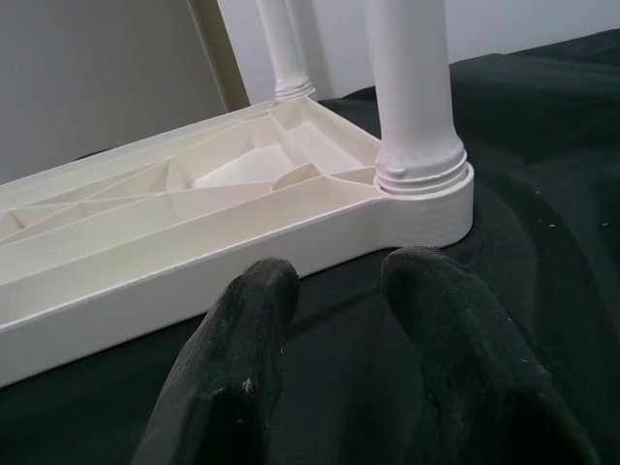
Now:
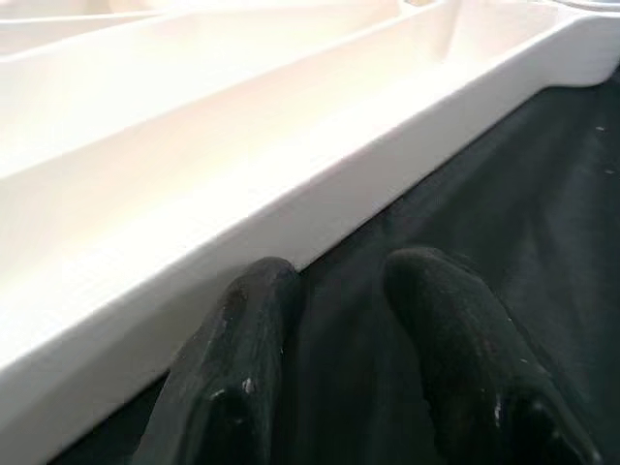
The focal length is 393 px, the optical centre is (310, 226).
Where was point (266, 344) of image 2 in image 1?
on the gripper
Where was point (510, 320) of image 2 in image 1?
on the gripper
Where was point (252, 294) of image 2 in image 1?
on the gripper
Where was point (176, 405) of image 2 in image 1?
on the gripper
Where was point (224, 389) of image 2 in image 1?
on the gripper
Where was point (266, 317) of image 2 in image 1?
on the gripper
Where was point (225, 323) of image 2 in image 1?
on the gripper
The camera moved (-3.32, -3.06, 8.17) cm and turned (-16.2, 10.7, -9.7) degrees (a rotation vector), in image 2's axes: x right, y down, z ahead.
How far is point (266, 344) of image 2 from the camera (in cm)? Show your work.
Match in image 1: it moves with the camera, so can't triangulate
Depth ~ 6.6 cm
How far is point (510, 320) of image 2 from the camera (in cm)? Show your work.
Match in image 1: it moves with the camera, so can't triangulate
Depth ~ 6.3 cm
